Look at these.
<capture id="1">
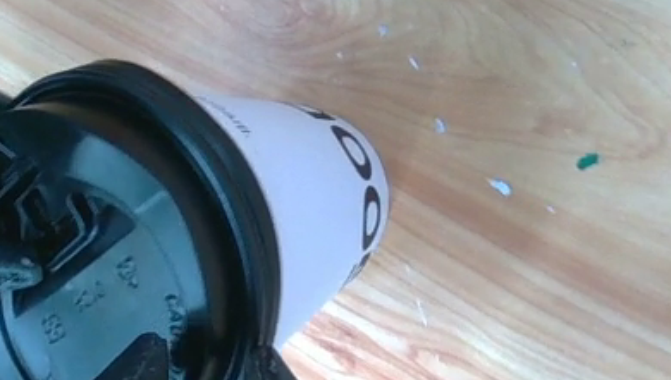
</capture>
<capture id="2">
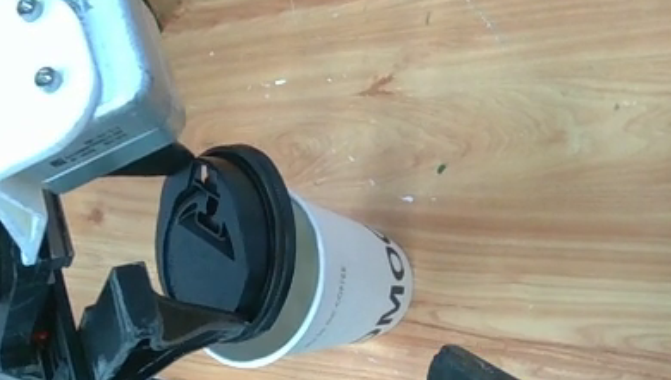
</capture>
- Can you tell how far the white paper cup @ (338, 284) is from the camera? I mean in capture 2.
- Roughly 33.6cm
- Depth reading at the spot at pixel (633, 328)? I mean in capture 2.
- Roughly 35.6cm
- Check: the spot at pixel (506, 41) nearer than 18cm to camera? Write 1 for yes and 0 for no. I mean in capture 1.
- 0
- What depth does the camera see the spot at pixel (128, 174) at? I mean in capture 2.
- Roughly 32.1cm
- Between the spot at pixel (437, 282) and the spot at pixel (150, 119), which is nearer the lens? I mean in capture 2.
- The spot at pixel (150, 119)
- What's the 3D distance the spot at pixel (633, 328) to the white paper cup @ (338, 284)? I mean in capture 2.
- Roughly 13.9cm
